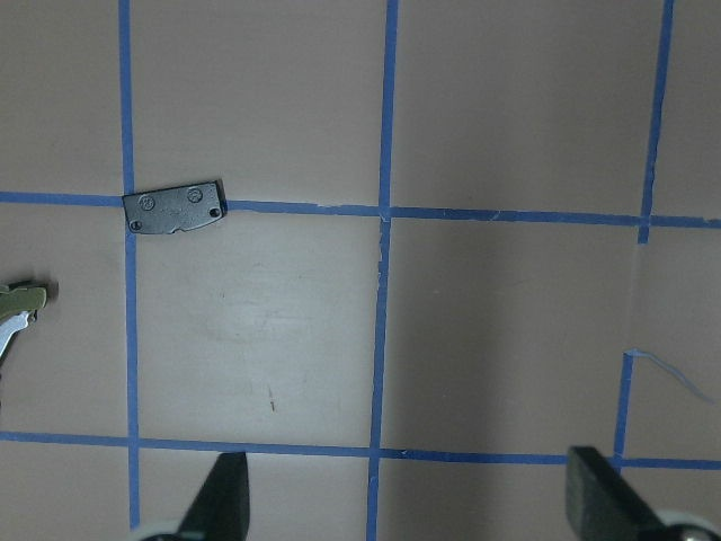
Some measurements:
**Estimate, in the real 3D scene, the distance from pixel [473, 316] to pixel [623, 510]. Use centimetres.**
39.2

**What's the z-distance of pixel [194, 276] from the camera? Use centimetres.**
50.0

**What distance is there between pixel [194, 276] and pixel [398, 367]? Use centimetres.**
21.5

